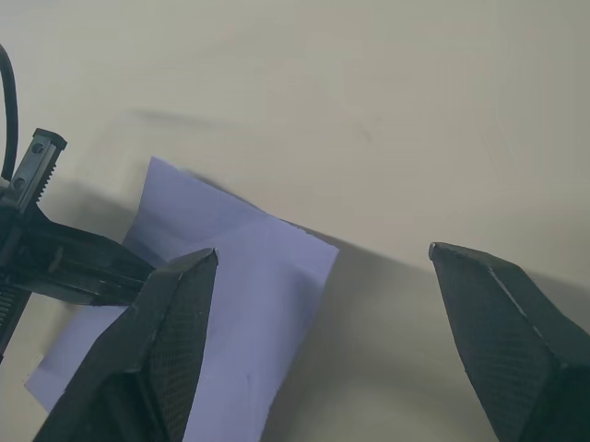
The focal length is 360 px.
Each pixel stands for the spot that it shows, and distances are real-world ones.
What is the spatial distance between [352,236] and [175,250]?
0.314 ft

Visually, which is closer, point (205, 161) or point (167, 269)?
point (167, 269)

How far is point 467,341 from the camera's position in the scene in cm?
8.1

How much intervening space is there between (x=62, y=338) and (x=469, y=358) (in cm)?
21.7

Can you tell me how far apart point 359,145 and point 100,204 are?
0.554 feet

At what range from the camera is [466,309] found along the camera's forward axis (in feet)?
0.27

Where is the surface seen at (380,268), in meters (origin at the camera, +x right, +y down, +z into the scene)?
(0.032, 0.018, 0.133)

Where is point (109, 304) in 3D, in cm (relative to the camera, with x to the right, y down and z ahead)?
(-9.0, 4.2, 17.3)

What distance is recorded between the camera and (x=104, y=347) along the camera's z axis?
0.06 m

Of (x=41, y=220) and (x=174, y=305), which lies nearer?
(x=174, y=305)

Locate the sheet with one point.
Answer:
(250, 276)

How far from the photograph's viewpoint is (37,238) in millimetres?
173

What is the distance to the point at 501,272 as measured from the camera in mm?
73

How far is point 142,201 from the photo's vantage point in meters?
0.20

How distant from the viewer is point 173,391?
67 mm

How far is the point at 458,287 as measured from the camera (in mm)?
88
